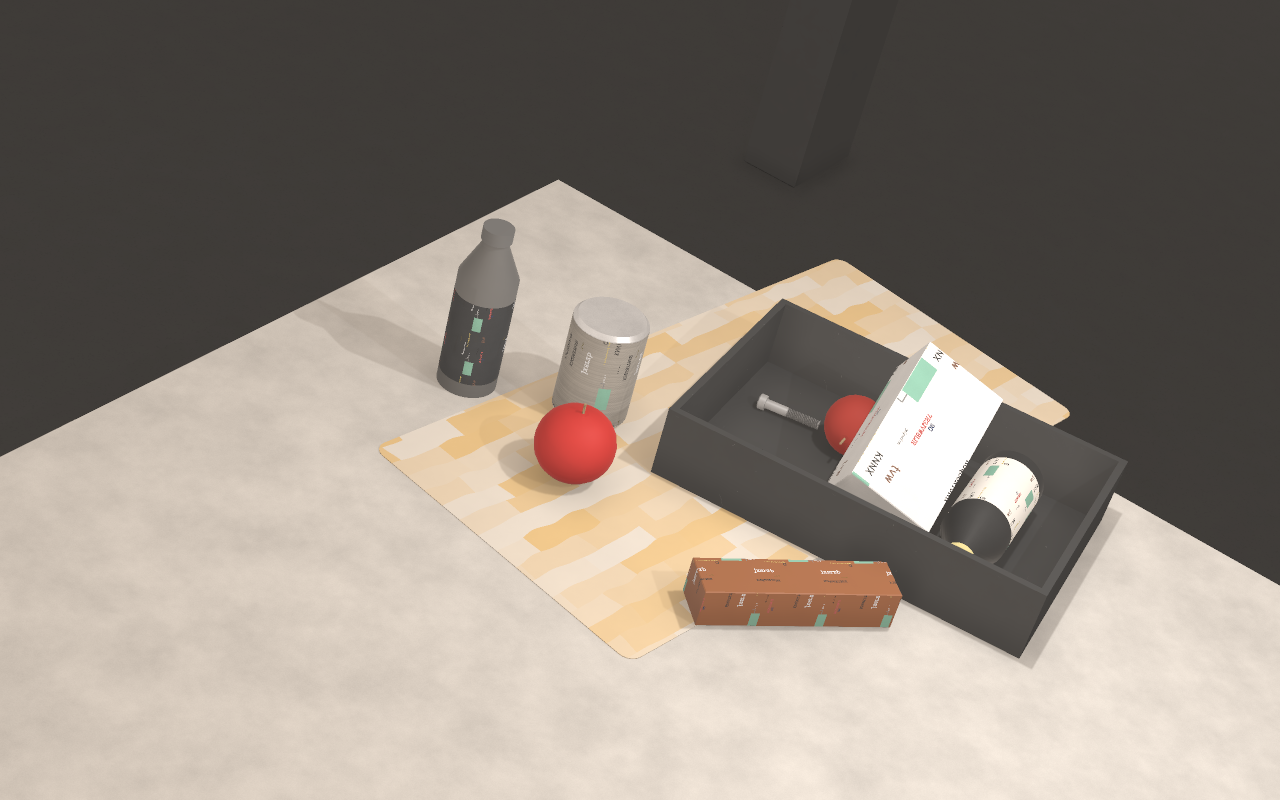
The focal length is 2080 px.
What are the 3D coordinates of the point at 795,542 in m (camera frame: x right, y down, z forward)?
(0.143, 0.131, 1.914)

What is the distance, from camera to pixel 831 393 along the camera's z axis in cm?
212.8

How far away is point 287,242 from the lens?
3.484 meters

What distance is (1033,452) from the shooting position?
80.75 inches

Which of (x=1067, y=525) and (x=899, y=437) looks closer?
(x=899, y=437)

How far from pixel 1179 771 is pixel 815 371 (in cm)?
56.6

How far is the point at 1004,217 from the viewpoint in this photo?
13.576 feet

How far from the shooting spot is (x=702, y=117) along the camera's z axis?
419.4 centimetres

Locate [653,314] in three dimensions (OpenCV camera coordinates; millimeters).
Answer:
(14, -90, 2180)

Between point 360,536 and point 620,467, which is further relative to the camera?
point 620,467

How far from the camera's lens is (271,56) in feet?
13.107

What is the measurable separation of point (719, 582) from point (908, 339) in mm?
564

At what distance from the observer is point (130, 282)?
3.290 metres

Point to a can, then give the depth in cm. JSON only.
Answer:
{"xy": [602, 356], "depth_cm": 193.4}

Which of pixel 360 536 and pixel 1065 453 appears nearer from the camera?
pixel 360 536

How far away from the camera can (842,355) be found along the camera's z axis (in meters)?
2.105

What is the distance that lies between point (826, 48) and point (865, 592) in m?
2.221

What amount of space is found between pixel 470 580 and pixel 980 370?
2.334 feet
